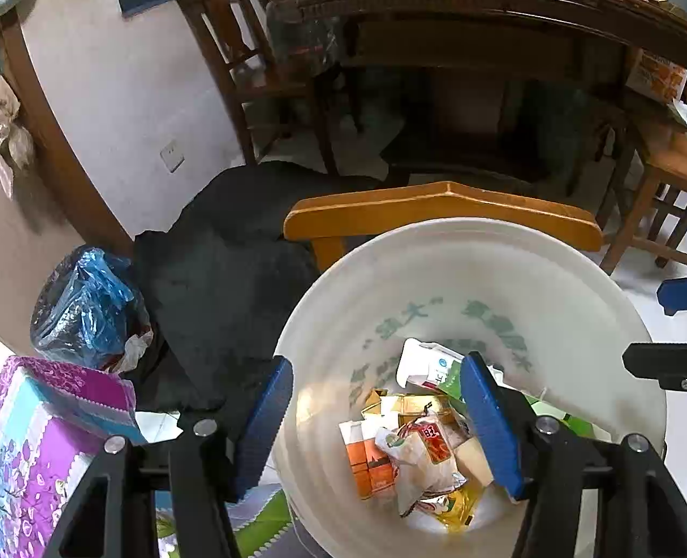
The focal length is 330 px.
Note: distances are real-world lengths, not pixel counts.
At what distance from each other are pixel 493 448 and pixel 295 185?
3.355 ft

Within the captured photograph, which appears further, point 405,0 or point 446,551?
point 405,0

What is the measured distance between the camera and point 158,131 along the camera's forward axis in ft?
3.191

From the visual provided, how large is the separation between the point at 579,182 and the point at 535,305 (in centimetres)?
117.7

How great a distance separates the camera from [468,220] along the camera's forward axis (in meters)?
0.238

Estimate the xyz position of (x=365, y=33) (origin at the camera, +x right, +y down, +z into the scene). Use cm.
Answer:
(2.9, -49.8, 53.7)

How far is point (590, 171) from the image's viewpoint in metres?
1.085

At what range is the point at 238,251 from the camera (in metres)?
0.819

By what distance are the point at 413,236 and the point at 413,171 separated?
81.4 cm

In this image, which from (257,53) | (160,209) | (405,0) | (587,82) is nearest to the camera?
(405,0)

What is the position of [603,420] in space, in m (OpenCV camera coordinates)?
(0.206, 0.116, 0.187)

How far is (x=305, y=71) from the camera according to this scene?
45.74 inches

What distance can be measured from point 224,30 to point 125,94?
0.539 metres

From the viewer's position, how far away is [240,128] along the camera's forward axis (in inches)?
52.04

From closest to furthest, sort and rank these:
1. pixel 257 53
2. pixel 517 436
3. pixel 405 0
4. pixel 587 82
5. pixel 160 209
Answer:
pixel 517 436 → pixel 405 0 → pixel 587 82 → pixel 160 209 → pixel 257 53

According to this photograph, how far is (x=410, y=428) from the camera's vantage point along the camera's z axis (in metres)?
0.271

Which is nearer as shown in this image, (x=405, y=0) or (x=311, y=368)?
(x=311, y=368)

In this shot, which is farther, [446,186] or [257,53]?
[257,53]

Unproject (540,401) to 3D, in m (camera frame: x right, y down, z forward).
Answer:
(0.216, 0.138, 0.303)

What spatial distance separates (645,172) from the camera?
44.8cm

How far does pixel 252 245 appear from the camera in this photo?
851 mm

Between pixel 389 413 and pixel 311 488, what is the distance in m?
0.179

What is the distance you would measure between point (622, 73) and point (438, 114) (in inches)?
29.91
